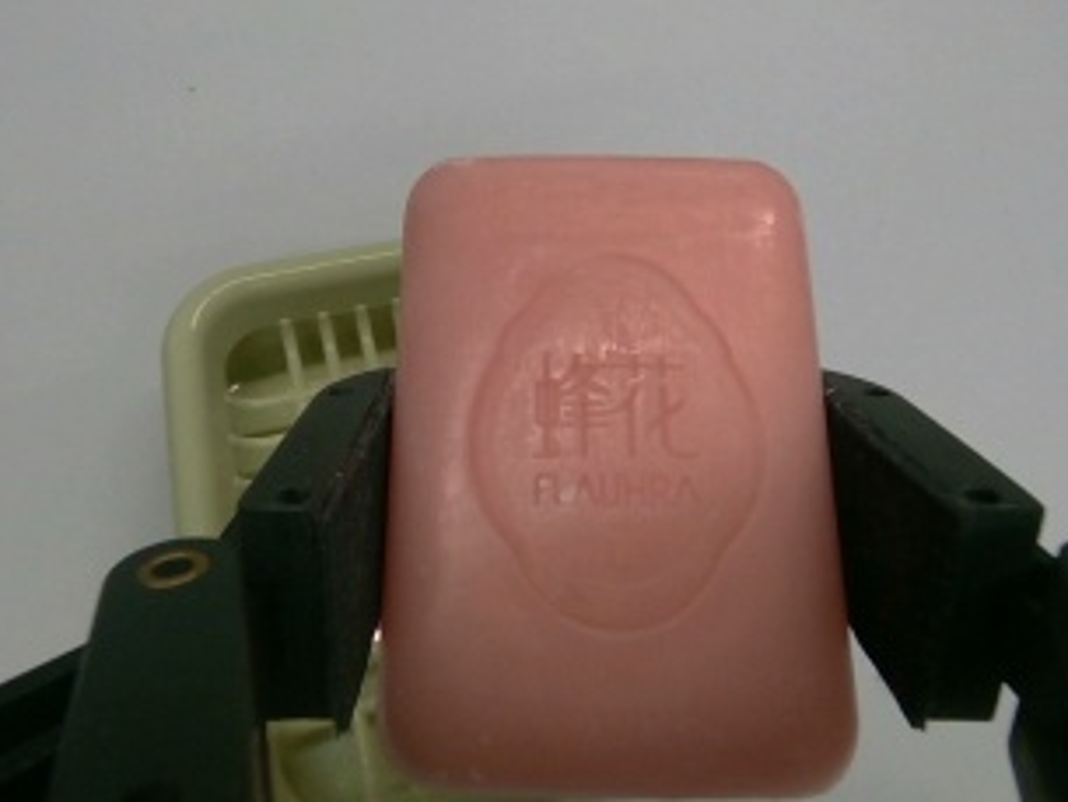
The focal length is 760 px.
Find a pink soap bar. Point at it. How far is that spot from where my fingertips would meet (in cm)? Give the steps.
Where the fingertips would meet: pixel (583, 432), depth ≈ 11.4 cm
Pink soap bar: pixel (618, 625), depth ≈ 7.7 cm
Ahead = object depth - fingertip depth = 7.7 - 11.4 = -3.7 cm
Right of the fingertips ≈ 0.1 cm
Down from the fingertips ≈ 1.7 cm
Total distance = √(ahead² + right² + down²) = √((-3.7)² + 0.1² + 1.7²) = 4.1 cm
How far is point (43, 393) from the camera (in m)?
0.18
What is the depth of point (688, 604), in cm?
7.8
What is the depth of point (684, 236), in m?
0.09
